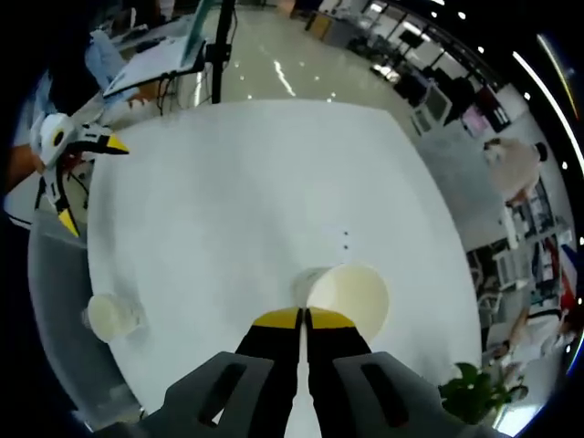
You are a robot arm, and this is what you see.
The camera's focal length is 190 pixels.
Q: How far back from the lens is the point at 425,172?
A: I'd estimate 70.4 cm.
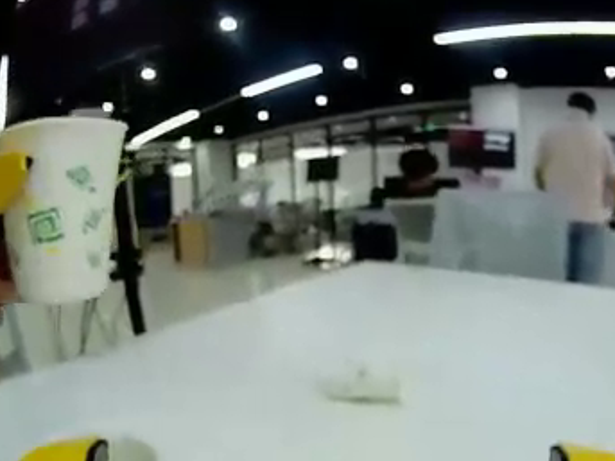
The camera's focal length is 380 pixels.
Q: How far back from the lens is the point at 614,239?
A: I'd estimate 201.3 cm.
